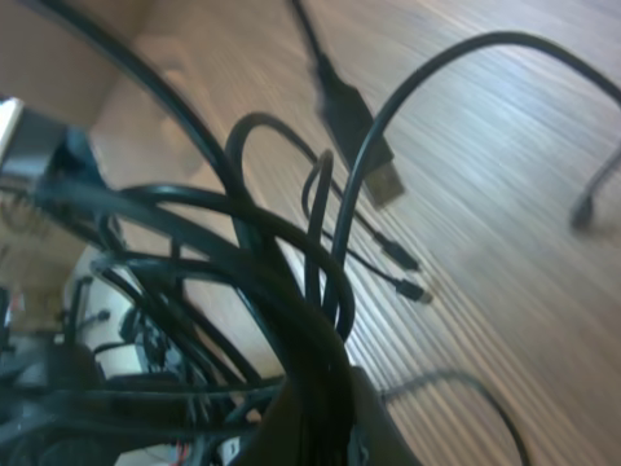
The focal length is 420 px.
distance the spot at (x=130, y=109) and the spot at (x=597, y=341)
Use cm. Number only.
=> 64.1
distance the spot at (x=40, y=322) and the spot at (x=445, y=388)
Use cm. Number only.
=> 279.3
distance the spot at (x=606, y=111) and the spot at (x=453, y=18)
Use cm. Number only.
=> 12.9
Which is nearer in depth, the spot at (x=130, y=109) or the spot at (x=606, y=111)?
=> spot at (x=606, y=111)
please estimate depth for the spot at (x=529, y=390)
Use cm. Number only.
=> 22.3
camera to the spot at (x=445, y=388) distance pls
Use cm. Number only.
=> 25.4
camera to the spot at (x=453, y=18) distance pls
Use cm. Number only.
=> 29.4
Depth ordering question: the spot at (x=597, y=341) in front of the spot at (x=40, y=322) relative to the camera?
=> Yes.
